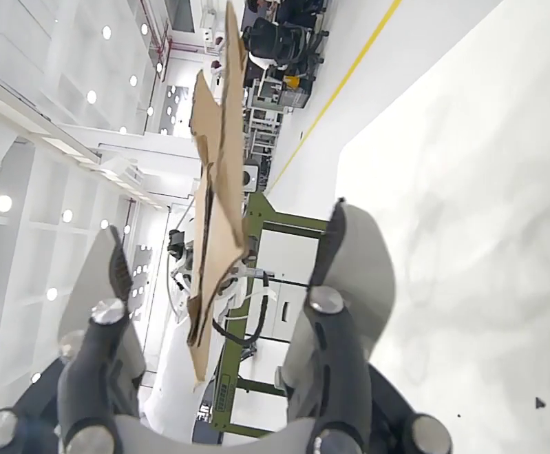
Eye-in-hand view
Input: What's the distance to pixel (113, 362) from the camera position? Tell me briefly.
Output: The camera is 0.07 m from pixel (113, 362).
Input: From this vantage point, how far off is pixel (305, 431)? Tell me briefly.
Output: 0.06 m.
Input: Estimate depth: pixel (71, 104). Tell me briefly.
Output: Maybe 4.34 m.
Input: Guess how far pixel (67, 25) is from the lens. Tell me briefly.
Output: 3.74 m, roughly.
